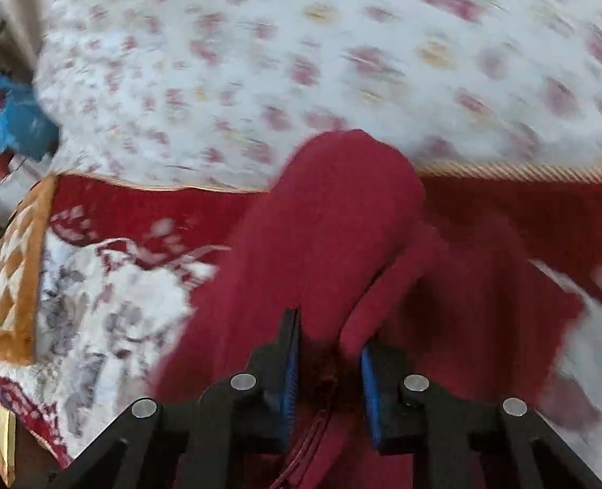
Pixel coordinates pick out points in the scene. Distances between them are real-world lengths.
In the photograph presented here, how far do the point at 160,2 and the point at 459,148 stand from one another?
15.21 inches

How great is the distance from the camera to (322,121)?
296mm

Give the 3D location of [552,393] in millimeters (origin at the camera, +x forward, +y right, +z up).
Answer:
(141, 147, -92)

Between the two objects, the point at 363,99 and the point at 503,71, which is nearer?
the point at 503,71

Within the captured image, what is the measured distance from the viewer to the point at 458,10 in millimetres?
187

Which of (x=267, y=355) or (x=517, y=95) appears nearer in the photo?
(x=267, y=355)

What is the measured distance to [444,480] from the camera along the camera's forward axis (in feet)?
0.16

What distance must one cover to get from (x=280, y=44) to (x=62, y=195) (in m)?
0.50

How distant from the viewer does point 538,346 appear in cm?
15.7

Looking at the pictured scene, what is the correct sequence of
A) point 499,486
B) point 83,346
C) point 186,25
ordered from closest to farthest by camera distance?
point 499,486 → point 186,25 → point 83,346

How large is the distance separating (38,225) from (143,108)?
0.32 metres

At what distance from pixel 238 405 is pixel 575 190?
286 mm

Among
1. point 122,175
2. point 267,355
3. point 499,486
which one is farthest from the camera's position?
point 122,175

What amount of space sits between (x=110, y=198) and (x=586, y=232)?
64.7 centimetres

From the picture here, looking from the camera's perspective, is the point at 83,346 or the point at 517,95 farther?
the point at 83,346

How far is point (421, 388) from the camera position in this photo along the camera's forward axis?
0.08m

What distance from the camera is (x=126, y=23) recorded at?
351 mm

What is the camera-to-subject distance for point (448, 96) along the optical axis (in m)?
0.23

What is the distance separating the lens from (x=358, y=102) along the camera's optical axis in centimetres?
27.0

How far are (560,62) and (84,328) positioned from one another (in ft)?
2.08

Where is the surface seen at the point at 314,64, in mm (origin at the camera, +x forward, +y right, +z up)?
(267, 11, 160)

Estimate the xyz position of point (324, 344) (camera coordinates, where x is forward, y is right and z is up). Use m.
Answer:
(0.111, 0.008, -0.034)

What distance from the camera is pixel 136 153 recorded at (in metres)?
0.47
